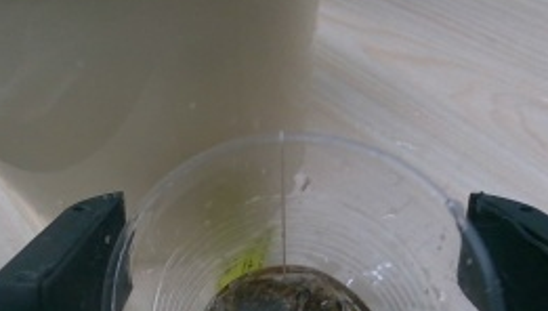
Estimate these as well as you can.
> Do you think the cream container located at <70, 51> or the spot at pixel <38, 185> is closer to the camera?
The cream container located at <70, 51>.
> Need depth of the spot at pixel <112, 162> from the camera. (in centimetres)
13.0 centimetres.
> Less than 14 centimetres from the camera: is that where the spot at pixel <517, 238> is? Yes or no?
Yes.
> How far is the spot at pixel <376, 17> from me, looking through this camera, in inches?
11.5 inches.
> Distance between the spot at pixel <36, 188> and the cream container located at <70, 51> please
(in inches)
2.9 inches.
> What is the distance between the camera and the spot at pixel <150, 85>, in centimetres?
10.7 centimetres.
